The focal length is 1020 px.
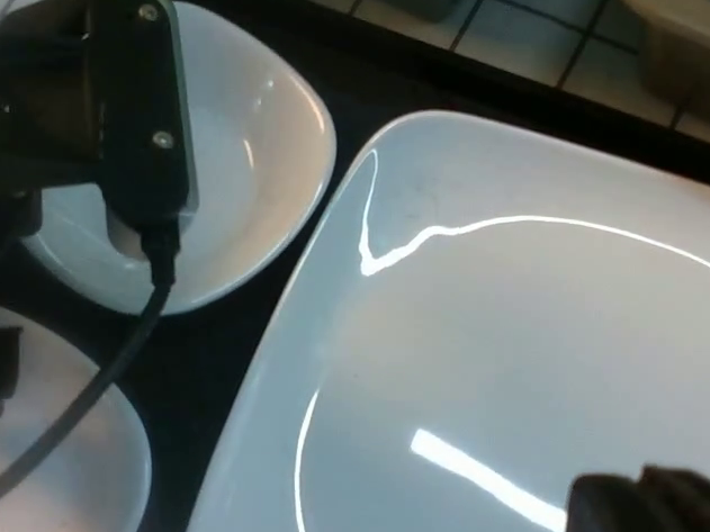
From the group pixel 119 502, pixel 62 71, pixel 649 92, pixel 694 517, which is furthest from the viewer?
pixel 649 92

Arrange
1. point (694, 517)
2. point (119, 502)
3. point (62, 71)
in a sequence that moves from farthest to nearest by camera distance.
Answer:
point (119, 502)
point (62, 71)
point (694, 517)

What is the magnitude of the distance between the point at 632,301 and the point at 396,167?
0.336 feet

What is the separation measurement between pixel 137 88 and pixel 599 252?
0.640ft

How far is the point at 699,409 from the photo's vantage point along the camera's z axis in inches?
14.85

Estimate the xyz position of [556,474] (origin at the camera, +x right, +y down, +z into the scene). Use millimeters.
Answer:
(71, 74, 369)

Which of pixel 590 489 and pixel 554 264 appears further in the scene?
pixel 554 264

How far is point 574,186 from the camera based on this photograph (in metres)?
0.406

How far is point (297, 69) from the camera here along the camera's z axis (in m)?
0.439

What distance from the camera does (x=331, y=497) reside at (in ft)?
1.201

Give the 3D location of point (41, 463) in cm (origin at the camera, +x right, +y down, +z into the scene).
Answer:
(-11.6, 7.3, 36.8)

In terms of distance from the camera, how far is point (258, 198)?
40.7cm

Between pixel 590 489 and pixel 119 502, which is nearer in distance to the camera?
pixel 590 489

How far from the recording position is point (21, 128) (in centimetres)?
27.7

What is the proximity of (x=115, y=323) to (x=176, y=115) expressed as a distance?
12.8cm

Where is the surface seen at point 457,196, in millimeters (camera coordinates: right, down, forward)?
(40, -28, 409)

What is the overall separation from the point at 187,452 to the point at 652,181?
20.4 cm

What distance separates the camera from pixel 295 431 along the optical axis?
0.375 meters

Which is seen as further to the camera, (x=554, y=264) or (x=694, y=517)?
(x=554, y=264)

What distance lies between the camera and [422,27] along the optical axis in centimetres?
45.1

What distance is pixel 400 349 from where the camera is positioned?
1.272 ft

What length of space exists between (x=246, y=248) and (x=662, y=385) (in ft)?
0.526

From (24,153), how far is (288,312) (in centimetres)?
13.5
